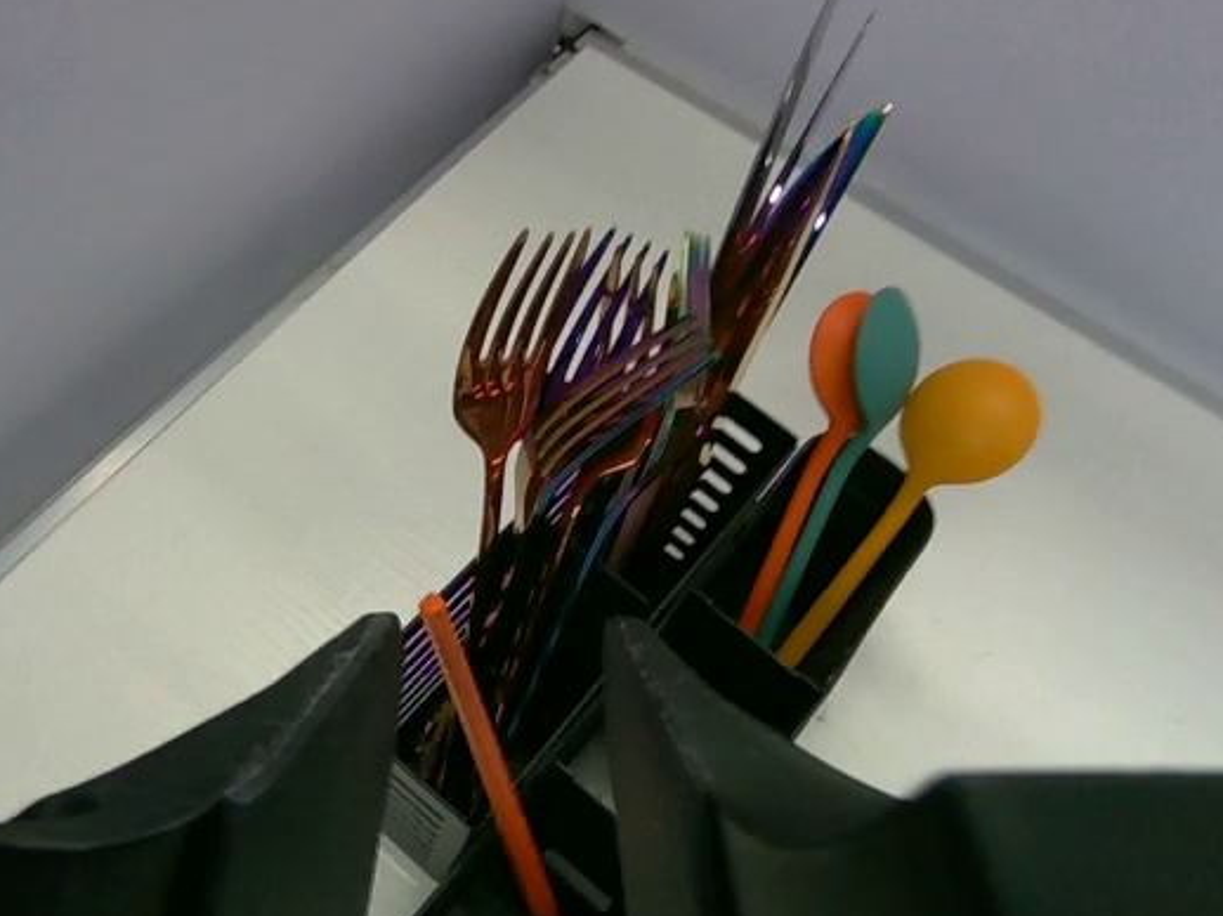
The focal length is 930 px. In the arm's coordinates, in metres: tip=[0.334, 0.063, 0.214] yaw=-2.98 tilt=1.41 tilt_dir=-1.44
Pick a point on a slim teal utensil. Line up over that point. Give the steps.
Slim teal utensil: pixel (888, 326)
Where the gripper would land: (426, 827)
Offset right in the picture ≈ 0.130 m
Offset up in the picture ≈ 0.142 m
Picture right, in the arm's axes = (cos(yaw), sin(yaw)) = (cos(-2.98), sin(-2.98)) = (-0.987, -0.161)
Picture up, in the arm's axes = (-sin(yaw), cos(yaw)) = (0.161, -0.987)
Move = offset right · picture right + offset up · picture up = 0.130 · (-0.987, -0.161) + 0.142 · (0.161, -0.987) = (-0.105, -0.161) m
Target = tip + move = (0.334, 0.063) + (-0.105, -0.161) = (0.229, -0.098) m
Length of the move = √((-0.105)² + (-0.161)²) = 0.192 m
Lined up to begin with (within 0.02 m)? 0.192 ≥ 0.02, so no
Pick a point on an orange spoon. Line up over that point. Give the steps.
Orange spoon: pixel (832, 350)
Where the gripper would land: (426, 827)
Offset right in the picture ≈ 0.112 m
Offset up in the picture ≈ 0.136 m
Picture right, in the arm's axes = (cos(yaw), sin(yaw)) = (cos(-2.98), sin(-2.98)) = (-0.987, -0.161)
Picture up, in the arm's axes = (-sin(yaw), cos(yaw)) = (0.161, -0.987)
Move = offset right · picture right + offset up · picture up = 0.112 · (-0.987, -0.161) + 0.136 · (0.161, -0.987) = (-0.089, -0.152) m
Target = tip + move = (0.334, 0.063) + (-0.089, -0.152) = (0.245, -0.089) m
Length of the move = √((-0.089)² + (-0.152)²) = 0.176 m
Lined up to begin with (within 0.02 m)? 0.176 ≥ 0.02, so no
